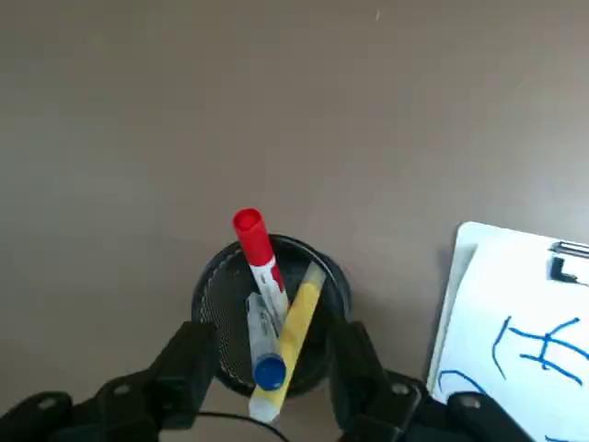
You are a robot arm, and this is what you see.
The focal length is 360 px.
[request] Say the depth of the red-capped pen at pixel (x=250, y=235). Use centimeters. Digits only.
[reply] 17.2
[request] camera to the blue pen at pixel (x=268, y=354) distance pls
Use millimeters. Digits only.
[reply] 167
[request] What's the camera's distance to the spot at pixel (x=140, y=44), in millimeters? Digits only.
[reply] 348
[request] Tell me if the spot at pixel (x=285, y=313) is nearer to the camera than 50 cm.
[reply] yes
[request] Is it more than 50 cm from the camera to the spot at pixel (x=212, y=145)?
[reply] no
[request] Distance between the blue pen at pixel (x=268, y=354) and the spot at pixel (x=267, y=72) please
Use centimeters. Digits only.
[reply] 24.8
